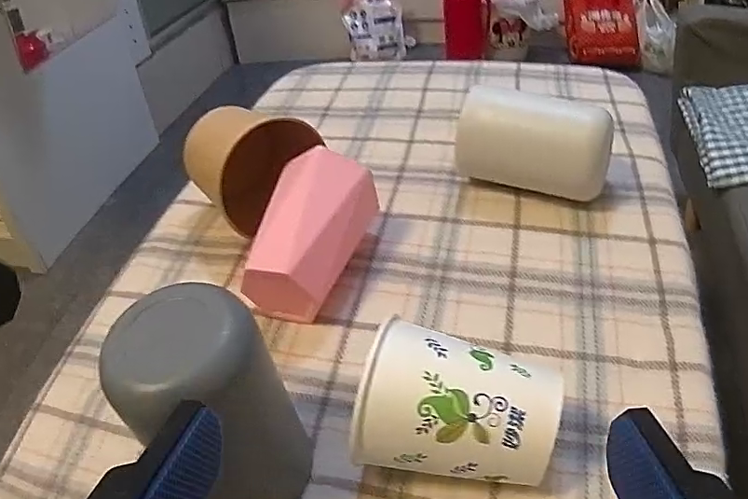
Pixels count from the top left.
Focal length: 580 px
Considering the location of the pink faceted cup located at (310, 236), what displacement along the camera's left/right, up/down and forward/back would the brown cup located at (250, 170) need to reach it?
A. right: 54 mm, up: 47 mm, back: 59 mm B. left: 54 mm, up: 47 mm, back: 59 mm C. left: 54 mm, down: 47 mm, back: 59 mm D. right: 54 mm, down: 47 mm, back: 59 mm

D.

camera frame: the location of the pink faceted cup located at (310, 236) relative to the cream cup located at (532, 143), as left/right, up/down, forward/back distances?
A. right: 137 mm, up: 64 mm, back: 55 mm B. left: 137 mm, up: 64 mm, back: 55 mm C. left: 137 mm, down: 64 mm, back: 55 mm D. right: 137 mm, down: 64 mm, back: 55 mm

C.

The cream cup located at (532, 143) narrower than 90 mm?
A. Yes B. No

A.

